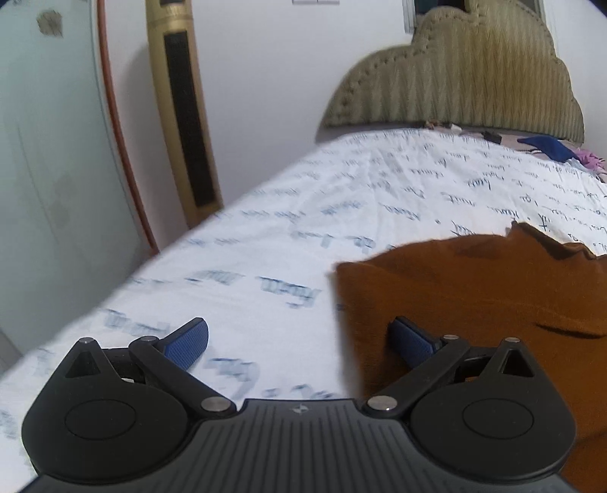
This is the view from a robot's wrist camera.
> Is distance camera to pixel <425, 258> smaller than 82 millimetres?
Nope
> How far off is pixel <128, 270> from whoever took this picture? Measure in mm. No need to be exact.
814 millimetres
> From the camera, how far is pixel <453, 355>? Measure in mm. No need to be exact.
80 millimetres
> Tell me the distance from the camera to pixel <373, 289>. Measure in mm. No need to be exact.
159 millimetres
